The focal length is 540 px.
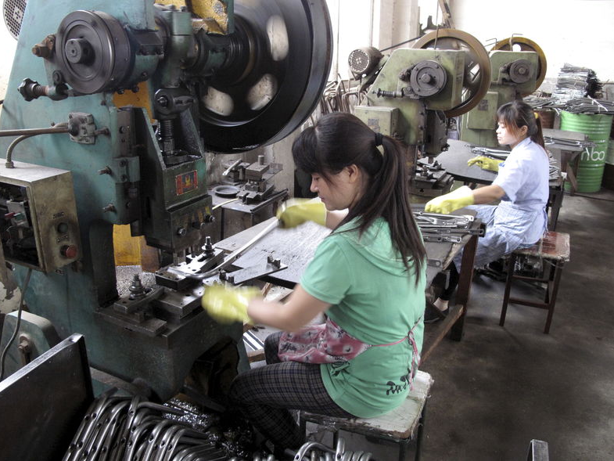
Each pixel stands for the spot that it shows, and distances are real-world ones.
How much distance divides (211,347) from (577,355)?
2.01 meters

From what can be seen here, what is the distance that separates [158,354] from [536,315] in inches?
96.5

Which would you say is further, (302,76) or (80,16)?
(302,76)

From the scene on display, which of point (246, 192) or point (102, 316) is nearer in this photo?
point (102, 316)

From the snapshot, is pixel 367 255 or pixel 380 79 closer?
pixel 367 255

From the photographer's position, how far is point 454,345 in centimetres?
282

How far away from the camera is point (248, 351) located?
2.18m

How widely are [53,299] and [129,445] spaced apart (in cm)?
51

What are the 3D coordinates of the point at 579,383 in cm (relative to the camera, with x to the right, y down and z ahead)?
(127, 72, 251)

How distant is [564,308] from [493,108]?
4.84ft

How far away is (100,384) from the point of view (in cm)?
150

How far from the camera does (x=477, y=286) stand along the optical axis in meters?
3.49

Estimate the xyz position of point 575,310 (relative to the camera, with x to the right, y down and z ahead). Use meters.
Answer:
(1.60, 0.48, 3.20)

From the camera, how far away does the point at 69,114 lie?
1219 mm

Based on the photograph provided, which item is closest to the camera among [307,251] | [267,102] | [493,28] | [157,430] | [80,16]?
[80,16]

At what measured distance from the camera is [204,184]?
1365 mm

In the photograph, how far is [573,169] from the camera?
211 inches

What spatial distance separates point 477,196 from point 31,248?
193 centimetres

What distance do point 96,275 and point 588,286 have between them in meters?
3.21

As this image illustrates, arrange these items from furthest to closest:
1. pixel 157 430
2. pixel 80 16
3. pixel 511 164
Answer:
pixel 511 164 → pixel 157 430 → pixel 80 16

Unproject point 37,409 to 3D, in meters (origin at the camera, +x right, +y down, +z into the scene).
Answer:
(-0.62, 0.41, 1.23)

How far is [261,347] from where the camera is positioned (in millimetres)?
2242

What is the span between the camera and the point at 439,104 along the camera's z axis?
2735mm
